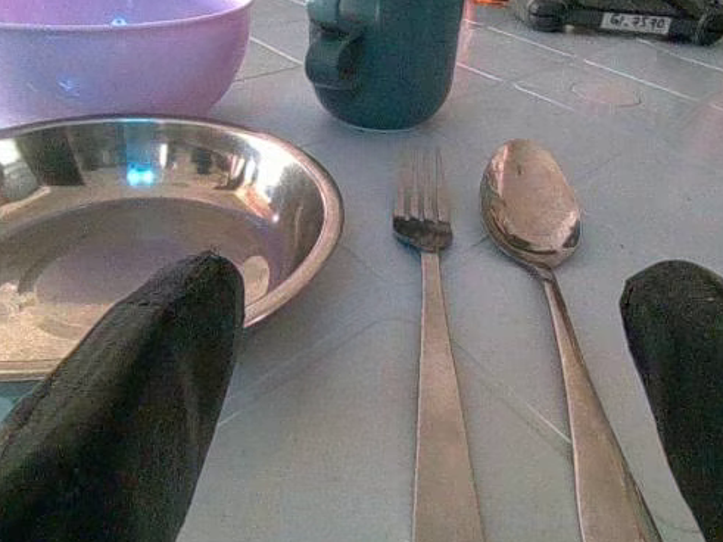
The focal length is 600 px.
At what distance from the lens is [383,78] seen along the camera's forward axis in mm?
285

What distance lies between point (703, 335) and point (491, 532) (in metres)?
0.075

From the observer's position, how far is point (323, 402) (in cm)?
15.9

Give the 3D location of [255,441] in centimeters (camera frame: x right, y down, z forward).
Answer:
(-2.6, 4.1, 14.7)

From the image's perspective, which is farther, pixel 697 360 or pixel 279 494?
pixel 279 494

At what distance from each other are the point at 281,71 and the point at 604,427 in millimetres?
310

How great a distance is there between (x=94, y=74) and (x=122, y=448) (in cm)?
19.9

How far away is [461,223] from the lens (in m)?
0.238

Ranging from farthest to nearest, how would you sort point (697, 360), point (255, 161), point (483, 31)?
point (483, 31) → point (255, 161) → point (697, 360)

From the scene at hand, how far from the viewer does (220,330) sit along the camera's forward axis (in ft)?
0.295

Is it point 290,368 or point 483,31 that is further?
point 483,31

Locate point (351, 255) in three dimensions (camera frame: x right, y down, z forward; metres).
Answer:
(-0.004, -0.006, 0.215)

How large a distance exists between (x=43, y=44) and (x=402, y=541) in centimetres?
20.1

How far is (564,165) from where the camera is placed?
0.291 m

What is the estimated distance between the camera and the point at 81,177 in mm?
227

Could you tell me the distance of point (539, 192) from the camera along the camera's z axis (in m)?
0.233

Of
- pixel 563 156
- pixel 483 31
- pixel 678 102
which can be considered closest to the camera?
pixel 563 156

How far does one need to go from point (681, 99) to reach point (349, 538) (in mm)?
386

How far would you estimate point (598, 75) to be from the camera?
0.425 meters

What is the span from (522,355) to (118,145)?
16.9cm

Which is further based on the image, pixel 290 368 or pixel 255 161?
pixel 255 161

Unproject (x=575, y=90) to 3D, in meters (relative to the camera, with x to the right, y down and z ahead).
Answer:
(0.144, -0.122, 0.392)

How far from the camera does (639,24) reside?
51.7 cm
